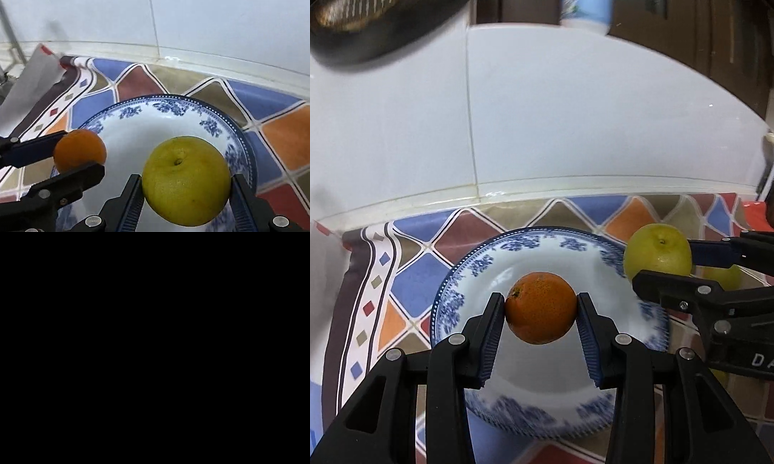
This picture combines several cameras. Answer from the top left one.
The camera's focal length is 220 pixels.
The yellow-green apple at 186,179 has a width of 4.7cm.
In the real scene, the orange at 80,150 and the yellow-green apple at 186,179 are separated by 8.4cm, point to point.
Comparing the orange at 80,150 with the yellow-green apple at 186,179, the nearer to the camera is the yellow-green apple.
